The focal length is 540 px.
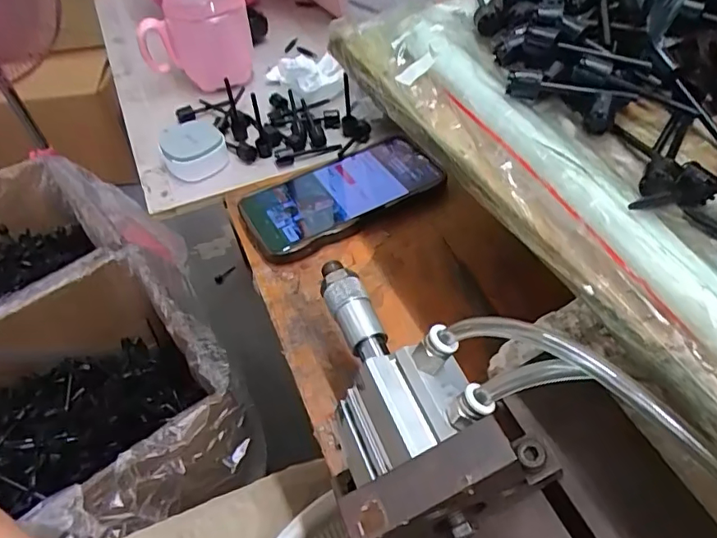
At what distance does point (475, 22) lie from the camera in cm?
32.9

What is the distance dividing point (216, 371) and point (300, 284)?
31.4 centimetres

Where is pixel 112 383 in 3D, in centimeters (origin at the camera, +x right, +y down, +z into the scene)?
(-37.8, 17.5, 82.5)

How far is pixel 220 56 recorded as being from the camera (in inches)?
23.72

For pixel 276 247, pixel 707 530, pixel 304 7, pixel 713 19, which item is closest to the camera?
pixel 707 530

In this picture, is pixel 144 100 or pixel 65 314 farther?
pixel 65 314

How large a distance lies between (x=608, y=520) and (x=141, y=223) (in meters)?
0.98

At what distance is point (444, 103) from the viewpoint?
0.30 meters

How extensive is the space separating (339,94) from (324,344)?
291 mm

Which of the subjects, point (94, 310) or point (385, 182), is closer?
point (385, 182)

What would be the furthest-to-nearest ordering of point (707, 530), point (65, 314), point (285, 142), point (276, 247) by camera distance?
point (65, 314), point (285, 142), point (276, 247), point (707, 530)

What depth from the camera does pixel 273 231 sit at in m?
0.42

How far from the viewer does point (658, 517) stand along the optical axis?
23.1 cm

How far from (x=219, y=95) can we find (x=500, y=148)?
0.40 meters

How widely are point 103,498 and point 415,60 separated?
56.5 centimetres

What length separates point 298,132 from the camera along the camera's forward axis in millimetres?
505

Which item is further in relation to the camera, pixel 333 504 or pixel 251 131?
pixel 251 131

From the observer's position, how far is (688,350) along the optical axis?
187mm

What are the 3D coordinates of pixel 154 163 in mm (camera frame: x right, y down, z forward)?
(-189, -97, 497)

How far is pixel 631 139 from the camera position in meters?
0.27

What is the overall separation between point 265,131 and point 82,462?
0.51m

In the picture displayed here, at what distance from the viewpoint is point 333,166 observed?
465 mm

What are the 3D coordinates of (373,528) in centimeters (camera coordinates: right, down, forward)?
(0.6, 9.8, 20.3)
